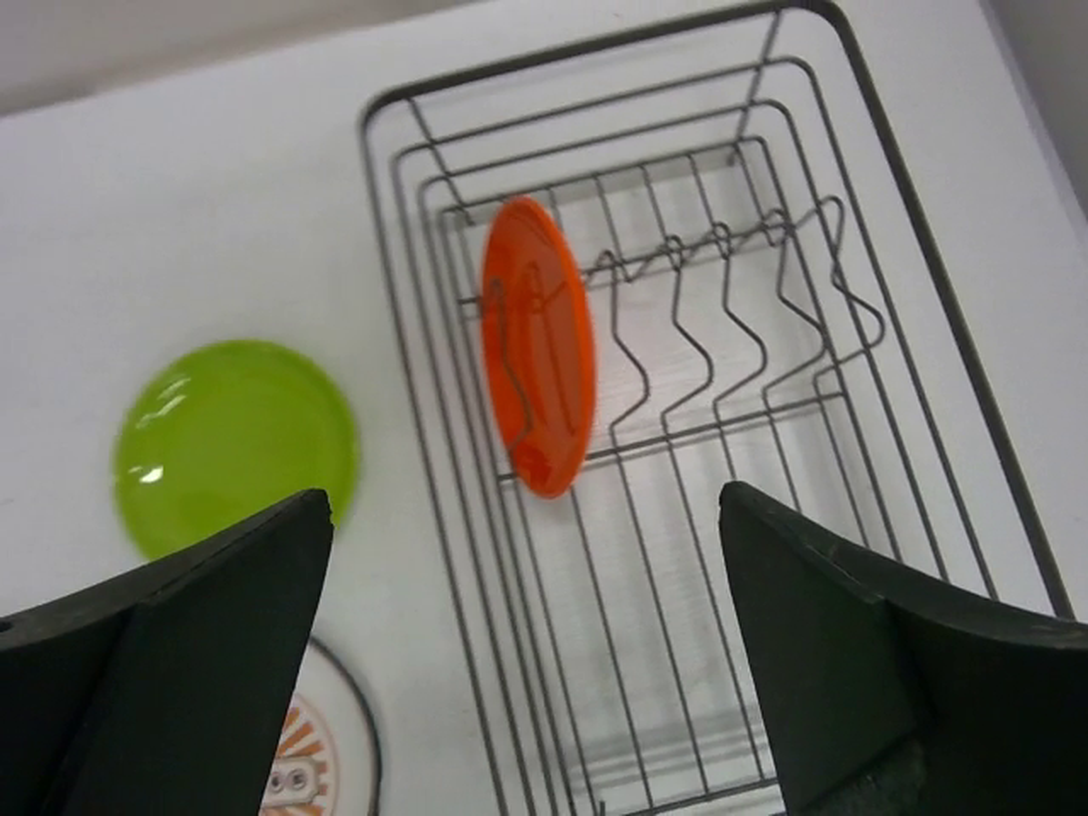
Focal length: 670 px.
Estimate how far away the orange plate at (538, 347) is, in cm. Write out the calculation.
Actual size ≈ 14.6 cm
Edge pixels: (525, 195), (551, 499)
Size in pixels = √((551 − 525)² + (499 − 195)²) = 305 px
Distance = focal length × actual size / size in pixels = 670 × 14.6 / 305 = 32.1 cm
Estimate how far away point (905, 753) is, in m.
0.07
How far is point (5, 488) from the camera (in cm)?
41.8
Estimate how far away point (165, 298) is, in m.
0.44
